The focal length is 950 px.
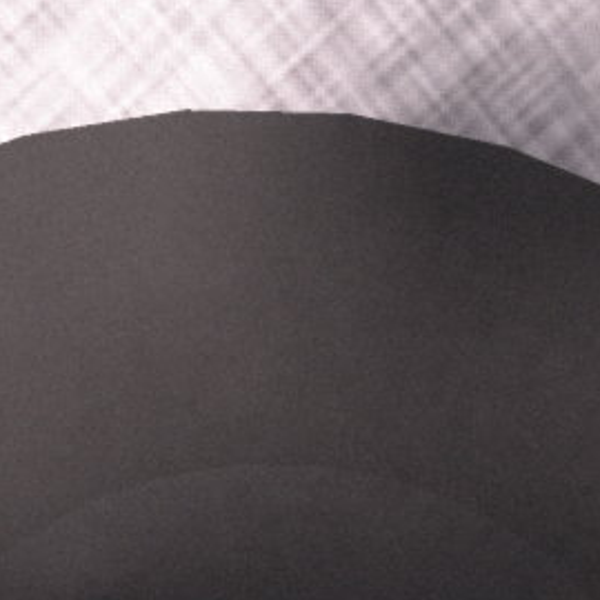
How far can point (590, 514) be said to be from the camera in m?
0.147

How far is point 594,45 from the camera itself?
0.149 meters

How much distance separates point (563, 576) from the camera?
15.1 centimetres

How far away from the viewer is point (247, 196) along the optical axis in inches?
5.35

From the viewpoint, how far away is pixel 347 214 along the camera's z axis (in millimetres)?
136

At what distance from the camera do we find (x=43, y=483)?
15.3 centimetres

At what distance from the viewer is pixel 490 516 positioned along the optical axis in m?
0.151

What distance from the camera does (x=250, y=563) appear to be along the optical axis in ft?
0.506

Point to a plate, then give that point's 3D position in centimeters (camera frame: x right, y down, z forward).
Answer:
[356, 587], at (0.9, 4.8, 15.3)

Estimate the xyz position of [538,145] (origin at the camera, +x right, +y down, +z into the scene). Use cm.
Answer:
(3.8, -2.4, 15.1)
